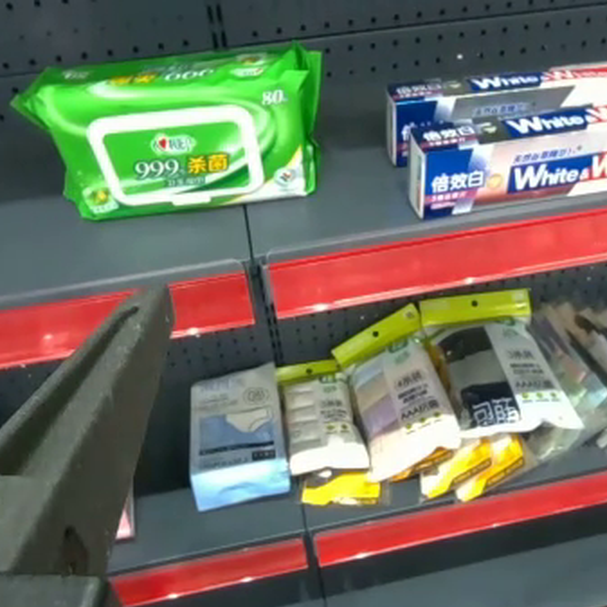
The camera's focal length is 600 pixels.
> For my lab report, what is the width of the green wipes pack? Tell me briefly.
The true width of the green wipes pack is 10.9 centimetres.
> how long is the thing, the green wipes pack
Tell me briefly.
At its longest, the green wipes pack measures roughly 18.2 centimetres.
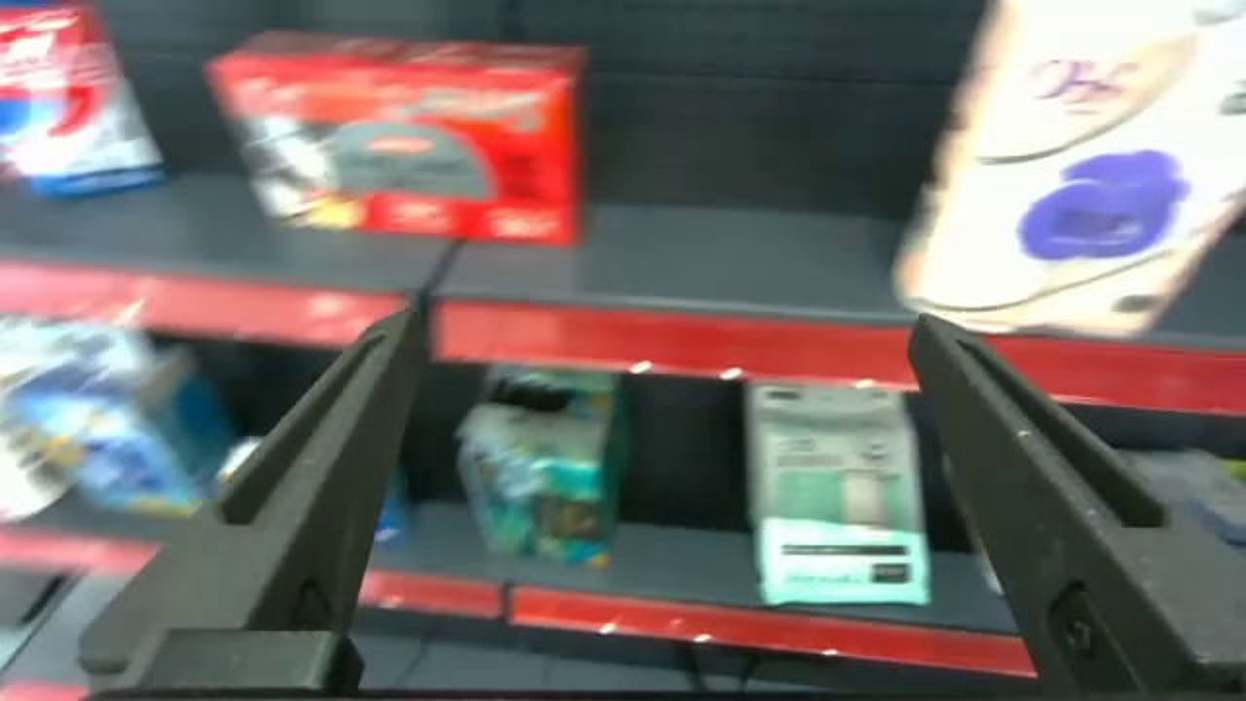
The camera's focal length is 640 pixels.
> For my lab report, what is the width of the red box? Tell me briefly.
The true width of the red box is 12.9 centimetres.
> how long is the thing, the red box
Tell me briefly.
At its longest, the red box measures roughly 23.4 centimetres.
